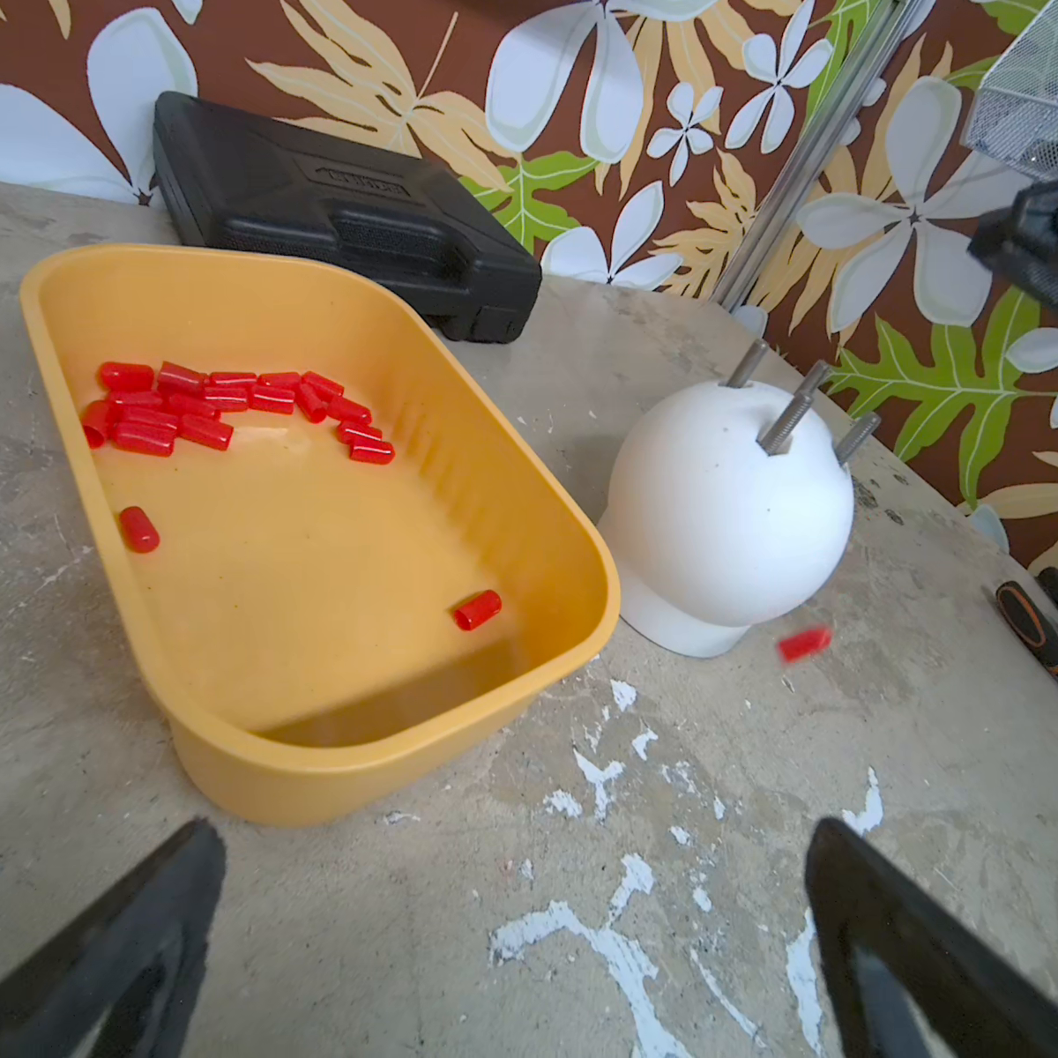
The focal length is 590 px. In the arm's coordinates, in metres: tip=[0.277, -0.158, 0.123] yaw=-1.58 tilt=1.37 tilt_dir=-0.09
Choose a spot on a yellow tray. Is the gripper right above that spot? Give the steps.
Yellow tray: pixel (318, 681)
Spot straight below the gripper: (373, 1038)
Gap right in the image ≈ -0.041 m
Gap up in the image ≈ 0.095 m
Image right, in the arm's axes = (cos(yaw), sin(yaw)) = (cos(-1.58), sin(-1.58)) = (-0.009, -1.000)
Image up, in the arm's axes = (-sin(yaw), cos(yaw)) = (1.000, -0.009)
Move = gap right * image right + gap up * image up = -0.041 * (-0.009, -1.000) + 0.095 * (1.000, -0.009) = (0.095, 0.040) m
Target = tip + move = (0.277, -0.158) + (0.095, 0.040) = (0.372, -0.118) m
Length of the move = sqrt(0.095^2 + 0.040^2) = 0.103 m
Lined up (within 0.02 m)? 0.103 >= 0.02, so no
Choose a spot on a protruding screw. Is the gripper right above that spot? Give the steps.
Protruding screw: pixel (777, 435)
Spot straight below the gripper: (373, 1038)
Gap right in the image ≈ 0.114 m
Gap up in the image ≈ 0.175 m
Image right, in the arm's axes = (cos(yaw), sin(yaw)) = (cos(-1.58), sin(-1.58)) = (-0.009, -1.000)
Image up, in the arm's axes = (-sin(yaw), cos(yaw)) = (1.000, -0.009)
Move = gap right * image right + gap up * image up = 0.114 * (-0.009, -1.000) + 0.175 * (1.000, -0.009) = (0.174, -0.116) m
Target = tip + move = (0.277, -0.158) + (0.174, -0.116) = (0.451, -0.274) m
Length of the move = sqrt(0.174^2 + (-0.116)^2) = 0.209 m
Lined up (within 0.02 m)? 0.209 >= 0.02, so no
